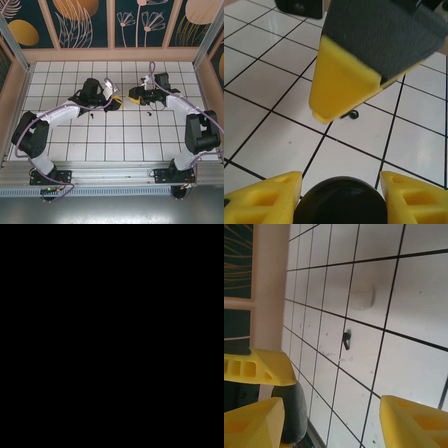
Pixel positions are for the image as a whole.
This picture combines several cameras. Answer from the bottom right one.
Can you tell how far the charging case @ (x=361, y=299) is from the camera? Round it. about 31 cm
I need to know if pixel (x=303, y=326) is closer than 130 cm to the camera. yes
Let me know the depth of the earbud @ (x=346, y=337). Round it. about 34 cm
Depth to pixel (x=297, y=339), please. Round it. about 57 cm
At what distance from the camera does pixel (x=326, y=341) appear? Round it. about 42 cm
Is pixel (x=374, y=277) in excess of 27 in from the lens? no
